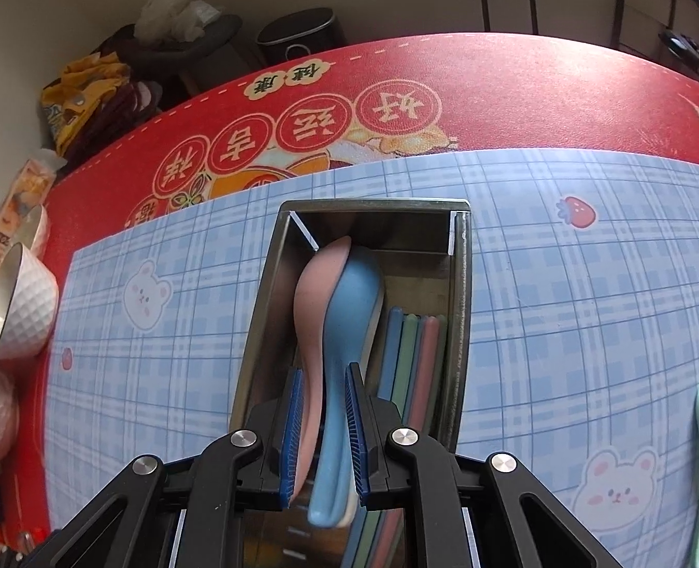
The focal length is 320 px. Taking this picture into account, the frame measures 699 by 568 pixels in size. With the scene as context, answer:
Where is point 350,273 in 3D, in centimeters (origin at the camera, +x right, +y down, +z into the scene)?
(0.0, -0.5, 15.7)

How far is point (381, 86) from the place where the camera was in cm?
25.1

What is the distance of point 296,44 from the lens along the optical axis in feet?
2.168

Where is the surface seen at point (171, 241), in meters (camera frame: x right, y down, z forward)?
(-0.148, -0.038, 0.237)

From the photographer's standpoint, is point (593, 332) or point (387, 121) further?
point (387, 121)

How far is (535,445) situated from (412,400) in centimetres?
7.2

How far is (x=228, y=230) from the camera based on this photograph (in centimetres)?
22.4

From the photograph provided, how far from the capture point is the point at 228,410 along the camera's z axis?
171mm

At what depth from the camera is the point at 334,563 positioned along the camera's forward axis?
0.123 m

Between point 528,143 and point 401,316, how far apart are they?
0.164m

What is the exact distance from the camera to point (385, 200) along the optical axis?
15.2cm

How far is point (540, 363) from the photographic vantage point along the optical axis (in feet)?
0.467

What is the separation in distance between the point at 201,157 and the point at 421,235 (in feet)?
0.767

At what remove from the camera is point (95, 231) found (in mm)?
287

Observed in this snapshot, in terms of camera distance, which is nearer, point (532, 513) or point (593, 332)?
point (532, 513)

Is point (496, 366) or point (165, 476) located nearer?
point (165, 476)

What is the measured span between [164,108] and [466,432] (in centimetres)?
90.6

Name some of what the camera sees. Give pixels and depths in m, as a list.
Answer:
- pink spoon (316,288): 0.155 m
- steel tray (265,319): 0.144 m
- blue spoon (353,309): 0.152 m
